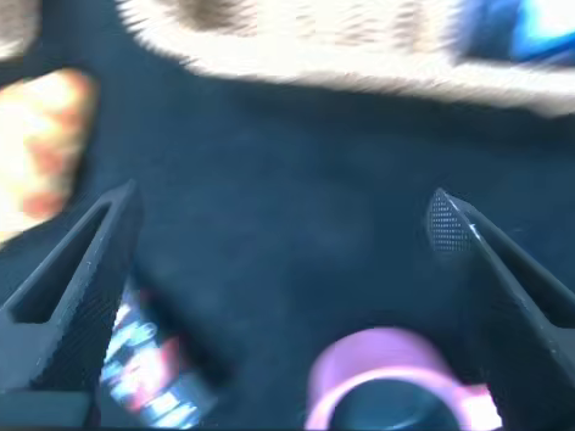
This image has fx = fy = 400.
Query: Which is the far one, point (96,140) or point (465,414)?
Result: Point (96,140)
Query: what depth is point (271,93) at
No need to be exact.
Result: Approximately 23 cm
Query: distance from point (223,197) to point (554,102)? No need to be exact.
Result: Approximately 19 cm
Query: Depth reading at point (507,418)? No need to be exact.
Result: Approximately 9 cm
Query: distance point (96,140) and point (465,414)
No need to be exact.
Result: Approximately 26 cm
